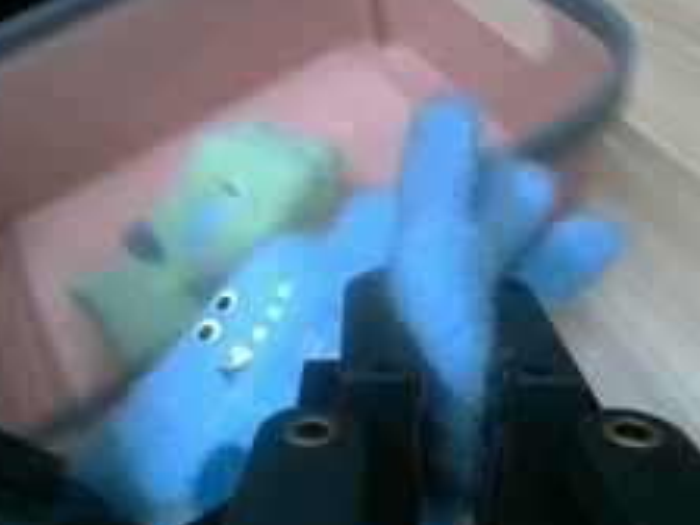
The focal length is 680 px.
> Depth of the point at (282, 70) from the viewer? A rough figure will do.
37 cm from the camera.
> How far is the point at (157, 373) from me, looking through this camera? A rough figure will do.
11 cm or so.
> Report the depth value at the point at (217, 157). A rough figure will do.
The camera is 28 cm from the point at (217, 157).
> Give me the depth of the point at (14, 85). A rough figure will do.
The point at (14, 85) sits about 31 cm away.
> Compute the depth of the point at (529, 279) in camera coordinates. A rough figure will do.
About 11 cm.
